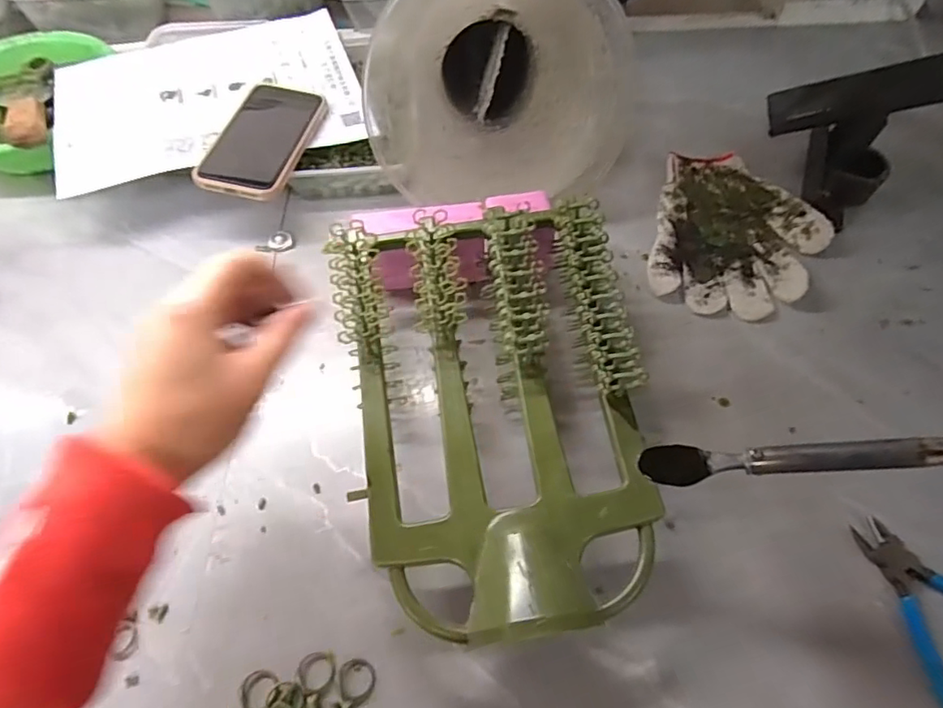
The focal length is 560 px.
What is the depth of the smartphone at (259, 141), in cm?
53.3
